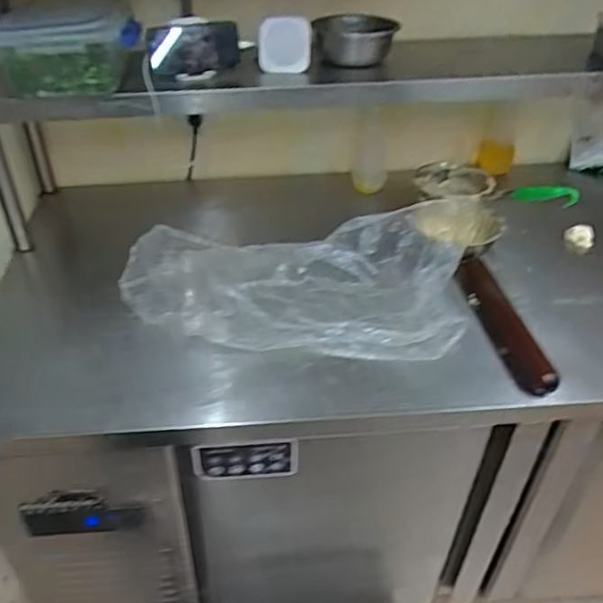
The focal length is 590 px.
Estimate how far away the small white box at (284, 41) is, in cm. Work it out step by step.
Edge pixels: (284, 15), (284, 74)
Real span ≈ 10.4 cm
Span in the image = 74 - 15 = 59 px
Depth = focal length × real span / span in the image = 590 × 10.4 / 59 = 104.0 cm
